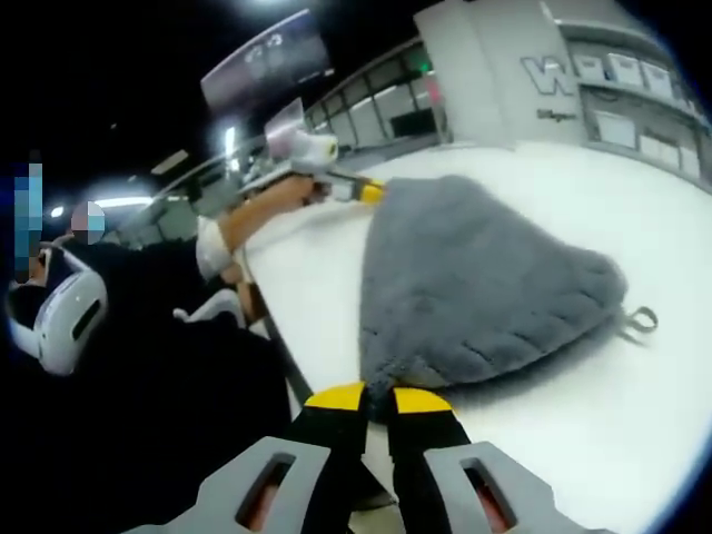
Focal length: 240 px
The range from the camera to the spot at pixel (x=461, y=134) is 2.3 meters.
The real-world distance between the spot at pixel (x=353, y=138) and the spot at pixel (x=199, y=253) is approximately 5.3 meters.
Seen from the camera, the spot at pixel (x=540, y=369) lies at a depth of 0.1 meters.
